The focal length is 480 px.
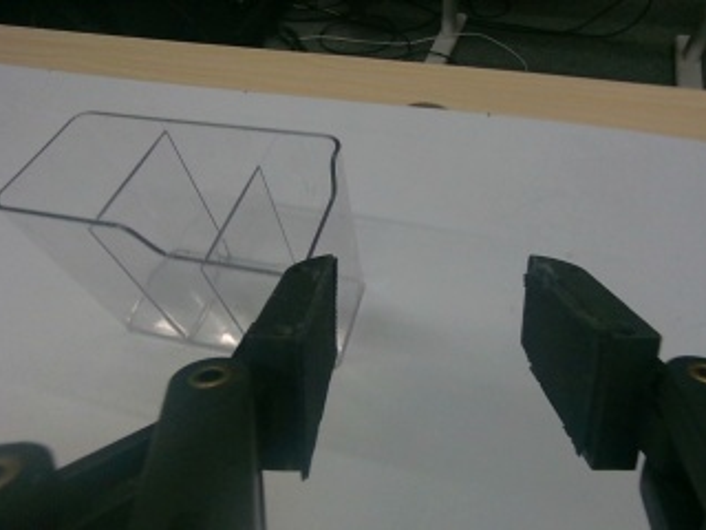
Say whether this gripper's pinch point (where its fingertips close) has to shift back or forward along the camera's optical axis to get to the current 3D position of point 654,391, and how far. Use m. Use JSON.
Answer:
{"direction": "back", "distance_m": 0.044}

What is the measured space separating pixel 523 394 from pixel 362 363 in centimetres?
8.3

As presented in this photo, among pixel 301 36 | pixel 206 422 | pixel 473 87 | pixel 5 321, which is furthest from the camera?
pixel 301 36

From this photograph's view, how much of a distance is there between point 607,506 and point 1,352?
0.324m

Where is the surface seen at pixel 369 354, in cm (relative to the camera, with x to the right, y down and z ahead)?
(0.9, 4.8, 25.6)

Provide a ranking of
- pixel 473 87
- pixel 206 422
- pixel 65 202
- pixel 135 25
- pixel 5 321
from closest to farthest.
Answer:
1. pixel 206 422
2. pixel 65 202
3. pixel 5 321
4. pixel 473 87
5. pixel 135 25

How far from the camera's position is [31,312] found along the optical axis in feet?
0.974

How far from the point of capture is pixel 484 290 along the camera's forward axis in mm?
271

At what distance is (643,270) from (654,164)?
0.095 meters

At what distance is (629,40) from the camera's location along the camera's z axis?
1.479 meters

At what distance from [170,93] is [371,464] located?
35.0cm

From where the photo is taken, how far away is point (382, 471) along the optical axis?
0.722 feet

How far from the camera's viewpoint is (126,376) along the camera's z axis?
26.4 centimetres

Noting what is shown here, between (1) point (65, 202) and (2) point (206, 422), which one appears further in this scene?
(1) point (65, 202)

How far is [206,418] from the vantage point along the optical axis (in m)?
0.063

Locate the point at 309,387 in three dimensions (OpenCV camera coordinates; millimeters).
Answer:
(-7, 20, 77)

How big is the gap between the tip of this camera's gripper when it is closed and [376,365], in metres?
0.147

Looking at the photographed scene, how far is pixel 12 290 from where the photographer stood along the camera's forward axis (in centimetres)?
30.8

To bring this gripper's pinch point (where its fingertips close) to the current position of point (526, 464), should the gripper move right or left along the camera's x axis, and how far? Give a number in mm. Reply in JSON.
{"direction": "right", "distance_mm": 62}

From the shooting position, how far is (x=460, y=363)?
0.247 meters

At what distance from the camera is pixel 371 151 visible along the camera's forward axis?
0.350 metres

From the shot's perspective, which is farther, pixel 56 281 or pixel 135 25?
pixel 135 25

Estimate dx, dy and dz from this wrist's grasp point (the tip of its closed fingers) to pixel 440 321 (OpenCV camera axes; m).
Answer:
(0.031, 0.023, 0.151)

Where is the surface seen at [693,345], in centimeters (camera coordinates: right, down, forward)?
(17.9, 4.2, 23.7)

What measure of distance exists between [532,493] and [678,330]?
0.396 feet

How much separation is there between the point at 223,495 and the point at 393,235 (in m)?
0.258
